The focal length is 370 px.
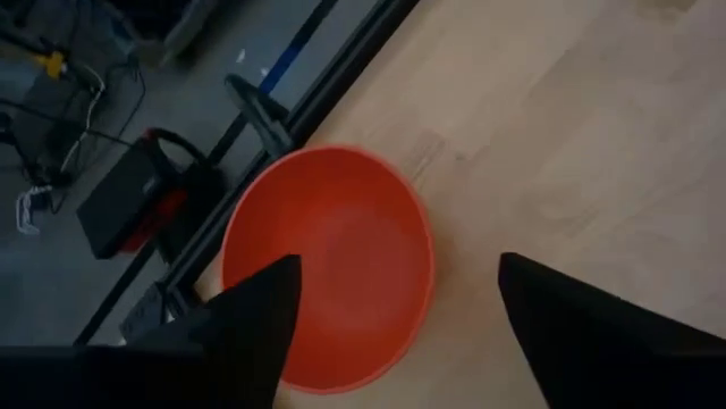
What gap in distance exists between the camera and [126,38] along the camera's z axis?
167.5cm

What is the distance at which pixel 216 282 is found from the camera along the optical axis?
34.6cm

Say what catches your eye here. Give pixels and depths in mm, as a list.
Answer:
- red-orange bowl (330,267): 297 mm

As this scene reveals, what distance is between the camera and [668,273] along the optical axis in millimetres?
210

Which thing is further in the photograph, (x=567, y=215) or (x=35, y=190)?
(x=35, y=190)

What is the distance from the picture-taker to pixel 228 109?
162.5 cm

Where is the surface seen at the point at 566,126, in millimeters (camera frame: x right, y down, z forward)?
(136, -55, 247)

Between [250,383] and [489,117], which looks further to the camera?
[489,117]

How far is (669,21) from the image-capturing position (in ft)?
0.770

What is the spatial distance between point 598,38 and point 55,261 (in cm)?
258.3

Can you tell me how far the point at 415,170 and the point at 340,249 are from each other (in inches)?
3.39

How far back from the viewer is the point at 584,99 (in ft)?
0.807

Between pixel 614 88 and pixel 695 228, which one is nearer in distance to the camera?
pixel 695 228

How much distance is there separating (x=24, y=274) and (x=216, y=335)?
2.816 m

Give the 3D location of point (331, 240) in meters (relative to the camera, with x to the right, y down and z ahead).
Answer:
(-0.028, 0.026, 0.301)

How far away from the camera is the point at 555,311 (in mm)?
80

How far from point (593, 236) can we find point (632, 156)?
0.185ft

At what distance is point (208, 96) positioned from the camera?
1.699 meters
